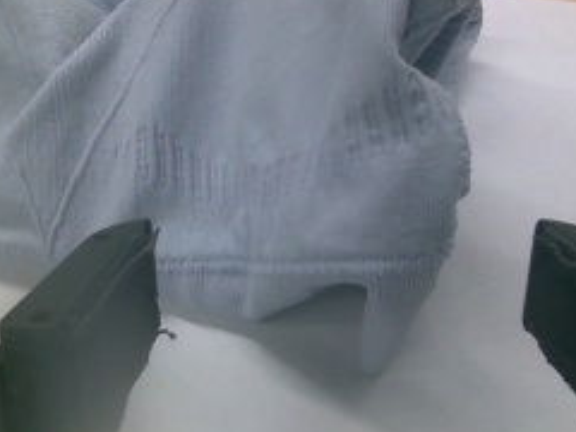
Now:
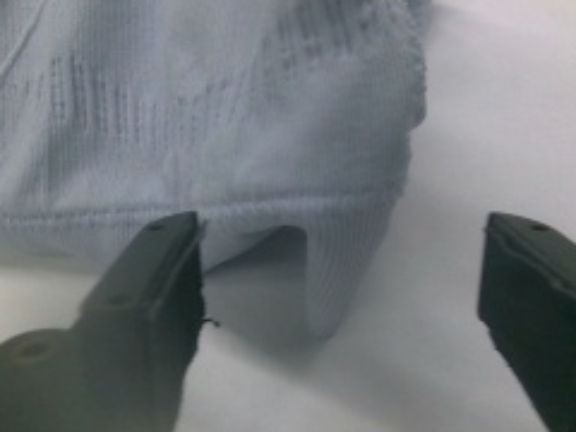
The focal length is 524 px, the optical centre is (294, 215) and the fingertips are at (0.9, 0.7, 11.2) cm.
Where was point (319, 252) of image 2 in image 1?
[377, 306]
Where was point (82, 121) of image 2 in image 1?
[163, 181]
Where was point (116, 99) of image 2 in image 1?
[191, 161]
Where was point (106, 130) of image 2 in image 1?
[183, 189]
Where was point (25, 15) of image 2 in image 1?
[115, 89]
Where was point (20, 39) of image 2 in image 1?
[110, 109]
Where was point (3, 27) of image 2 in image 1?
[96, 99]
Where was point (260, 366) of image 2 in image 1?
[316, 399]
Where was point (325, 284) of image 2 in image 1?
[379, 332]
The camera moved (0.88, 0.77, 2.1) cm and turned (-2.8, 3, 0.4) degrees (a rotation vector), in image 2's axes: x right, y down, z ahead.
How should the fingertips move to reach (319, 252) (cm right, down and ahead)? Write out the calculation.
Match in image 1: (377, 306)
Lens distortion: small
Without the rotation = (377, 306) rotated by (2.8, -3, -0.4) degrees = (349, 279)
Shift in x = 349 - 319 = 30 px
Pixels from centre = 349 - 294 = 55 px
Depth = (focal length * move right - pixels from centre * move ahead) / shift = (524 * 0.88 - 55 * 2.1) / 30 = (461.12 - 115.5) / 30 = 345.62 / 30 = 11.5 cm
Right of the camera = (x - centre x) * depth / focal length = (319 - 294) * 11.5 / 524 = 0.5 cm
Down from the camera = (y - centre y) * depth / focal length = (252 - 215) * 11.5 / 524 = 0.8 cm
From the fingertips = (right, down, depth) - fingertips = (0.5, 0.8, 11.5) - (0.9, 0.7, 11.2) = (-0.4, 0.1, 0.3) cm
If I closed now, would that point be between the fingertips? yes
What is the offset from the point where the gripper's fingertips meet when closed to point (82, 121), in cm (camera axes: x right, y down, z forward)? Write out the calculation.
Match in image 1: (163, 181)
Lens distortion: small
Without the rotation = (163, 181) rotated by (2.8, -3, -0.4) degrees = (132, 156)
Shift in x = 132 - 82 = 50 px
Pixels from centre = 132 - 294 = -162 px
Depth = (focal length * move right - pixels from centre * move ahead) / shift = (524 * 0.88 - (-162) * 2.1) / 50 = (461.12 - (-340.2)) / 50 = 801.32 / 50 = 16.0 cm
Right of the camera = (x - centre x) * depth / focal length = (82 - 294) * 16.0 / 524 = -6.5 cm
Down from the camera = (y - centre y) * depth / focal length = (121 - 215) * 16.0 / 524 = -2.9 cm
From the fingertips = (right, down, depth) - fingertips = (-6.5, -2.9, 16.0) - (0.9, 0.7, 11.2) = (-7.4, -3.6, 4.8) cm
If I closed now, would that point be between the fingertips? no
